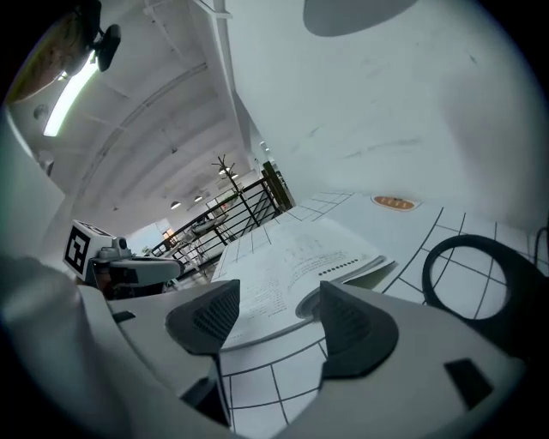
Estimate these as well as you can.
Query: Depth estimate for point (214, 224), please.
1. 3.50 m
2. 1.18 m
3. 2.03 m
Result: 3. 2.03 m
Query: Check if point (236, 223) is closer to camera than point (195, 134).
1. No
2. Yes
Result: 2. Yes
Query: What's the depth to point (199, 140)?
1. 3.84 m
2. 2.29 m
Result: 1. 3.84 m
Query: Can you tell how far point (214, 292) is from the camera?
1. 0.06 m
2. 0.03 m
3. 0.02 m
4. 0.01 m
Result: 1. 0.06 m
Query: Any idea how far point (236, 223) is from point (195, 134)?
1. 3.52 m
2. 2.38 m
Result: 1. 3.52 m
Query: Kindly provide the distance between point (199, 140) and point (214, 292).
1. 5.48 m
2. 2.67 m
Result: 1. 5.48 m
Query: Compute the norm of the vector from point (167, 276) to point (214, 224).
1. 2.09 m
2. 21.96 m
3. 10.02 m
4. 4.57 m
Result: 1. 2.09 m
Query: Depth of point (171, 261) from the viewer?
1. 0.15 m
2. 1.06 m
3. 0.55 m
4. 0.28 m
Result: 1. 0.15 m
